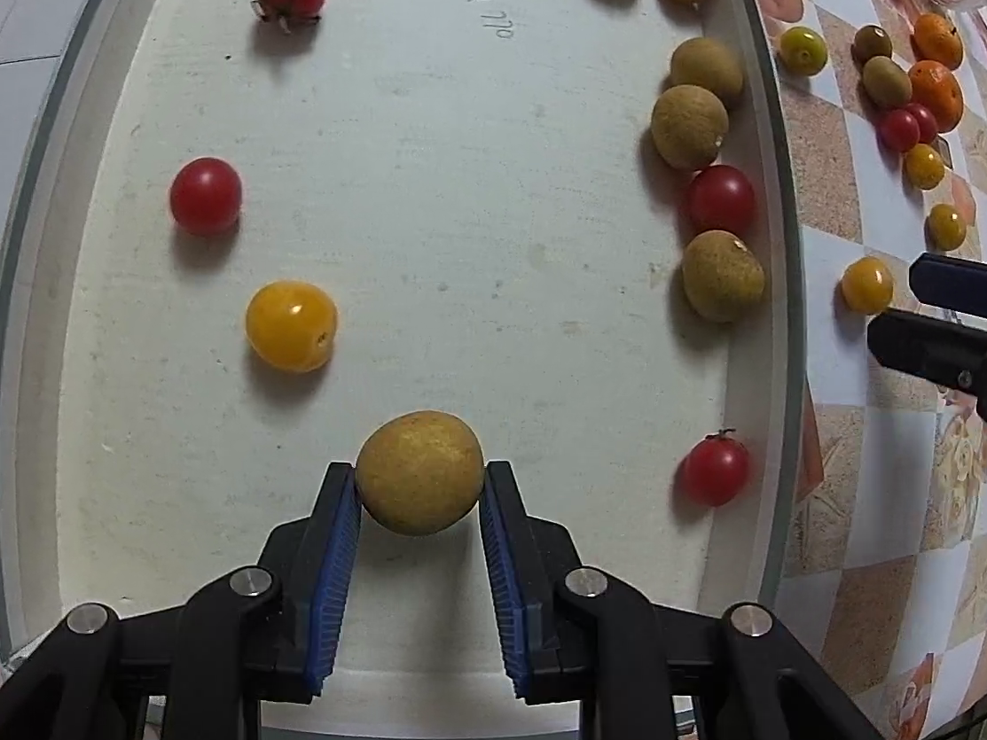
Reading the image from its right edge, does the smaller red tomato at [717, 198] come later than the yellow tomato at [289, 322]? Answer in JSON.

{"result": "no"}

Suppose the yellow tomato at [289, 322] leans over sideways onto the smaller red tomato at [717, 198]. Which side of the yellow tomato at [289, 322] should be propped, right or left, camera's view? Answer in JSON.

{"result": "right"}

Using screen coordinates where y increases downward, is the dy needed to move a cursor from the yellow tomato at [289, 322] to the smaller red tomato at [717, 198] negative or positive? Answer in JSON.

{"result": "negative"}

